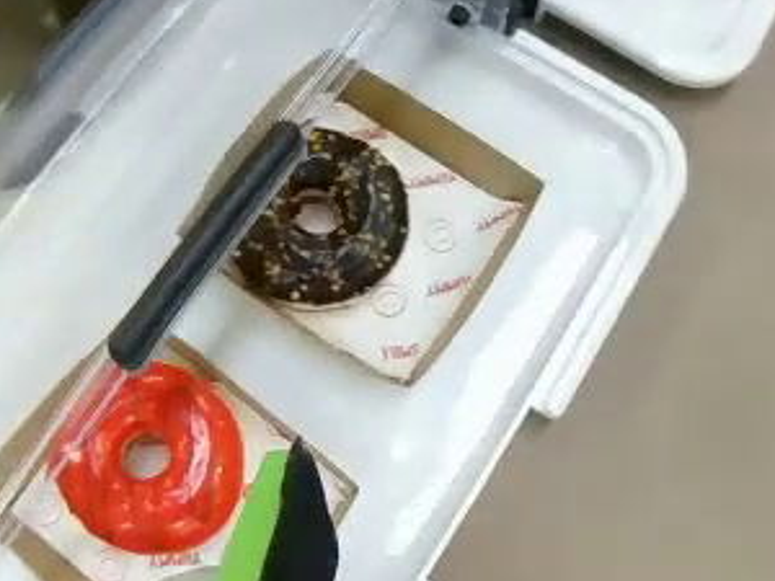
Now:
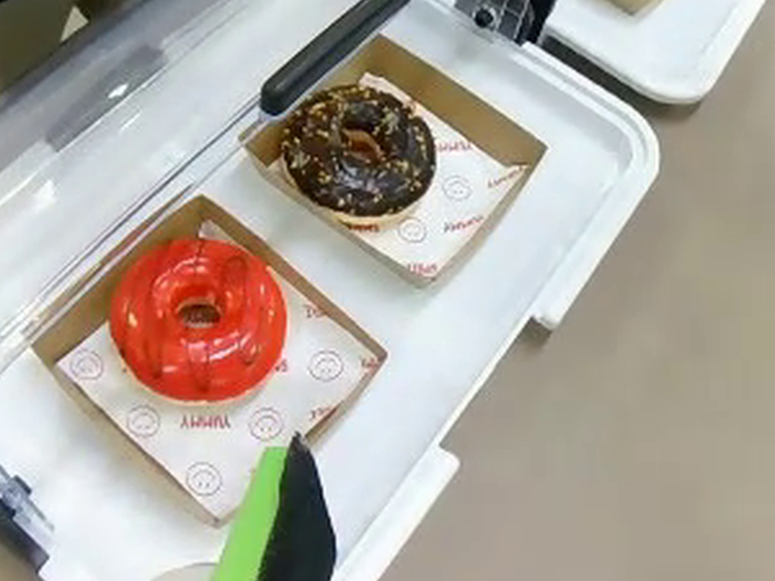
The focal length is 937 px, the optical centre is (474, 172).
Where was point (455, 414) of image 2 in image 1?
[445, 538]
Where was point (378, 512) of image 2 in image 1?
out of view
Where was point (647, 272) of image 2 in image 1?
[676, 306]
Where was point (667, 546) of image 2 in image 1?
out of view
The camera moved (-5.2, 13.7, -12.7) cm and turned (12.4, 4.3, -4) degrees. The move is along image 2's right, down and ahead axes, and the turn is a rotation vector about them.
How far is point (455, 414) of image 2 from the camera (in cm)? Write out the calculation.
Match in image 1: (445, 538)
Lens distortion: too large to triangulate
Estimated depth: about 52.0 cm
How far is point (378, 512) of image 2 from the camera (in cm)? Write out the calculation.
Match in image 1: out of view, so can't triangulate
Estimated depth: about 47.7 cm
